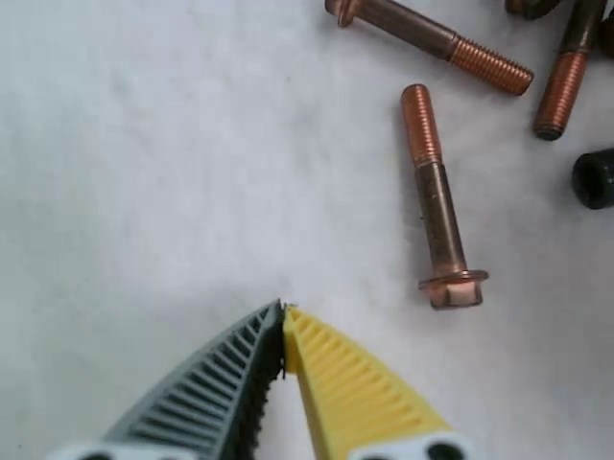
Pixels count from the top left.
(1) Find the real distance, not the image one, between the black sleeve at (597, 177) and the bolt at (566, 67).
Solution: roughly 1.6 in
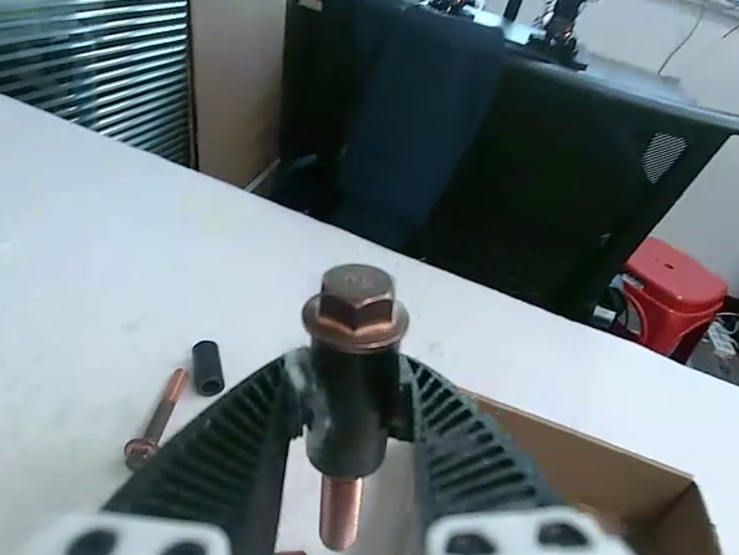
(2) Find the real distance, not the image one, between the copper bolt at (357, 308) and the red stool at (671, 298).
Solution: roughly 58.7 in
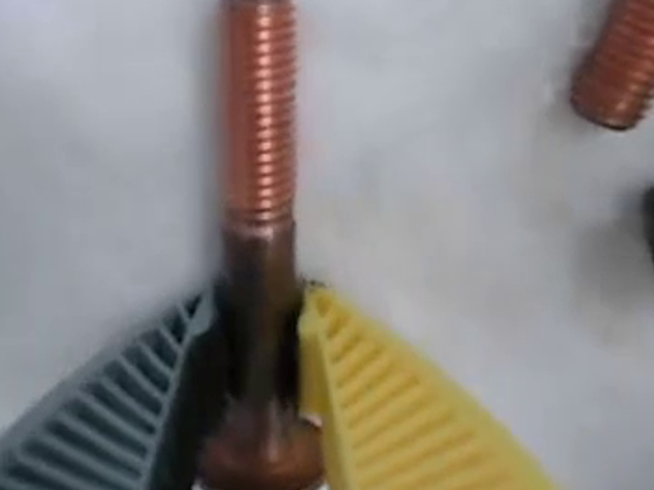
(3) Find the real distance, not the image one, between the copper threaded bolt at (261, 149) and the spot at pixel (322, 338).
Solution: roughly 1.1 in
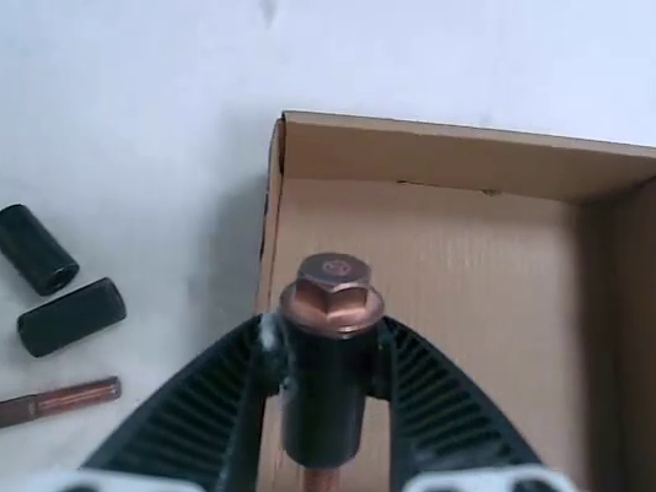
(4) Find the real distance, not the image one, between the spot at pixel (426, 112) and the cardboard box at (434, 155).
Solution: roughly 2.1 in
